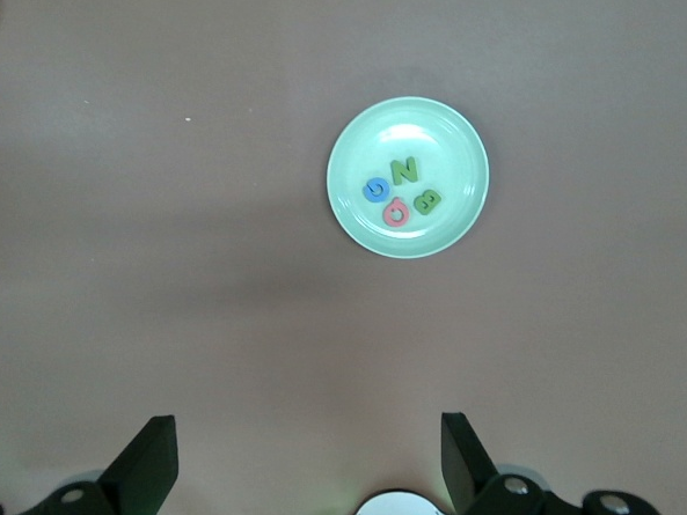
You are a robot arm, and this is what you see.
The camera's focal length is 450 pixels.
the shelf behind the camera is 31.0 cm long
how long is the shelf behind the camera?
31.0 cm
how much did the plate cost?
can't tell from the photo
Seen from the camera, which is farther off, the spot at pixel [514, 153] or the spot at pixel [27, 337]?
I'd go with the spot at pixel [27, 337].
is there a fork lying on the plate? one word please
no
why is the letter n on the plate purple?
it's not purple, it's green
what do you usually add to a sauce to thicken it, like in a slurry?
cornstarch mixed with cold water
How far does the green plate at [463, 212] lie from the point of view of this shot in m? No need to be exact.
It's 0.58 m away.
